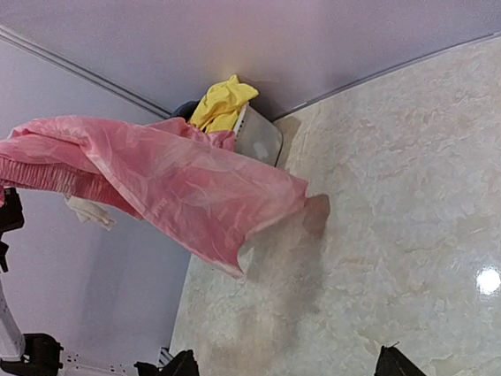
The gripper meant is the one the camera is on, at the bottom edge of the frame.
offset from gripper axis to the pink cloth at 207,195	Left: 0.093 metres, down: 0.045 metres.
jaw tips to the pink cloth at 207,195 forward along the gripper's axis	0.273 metres.
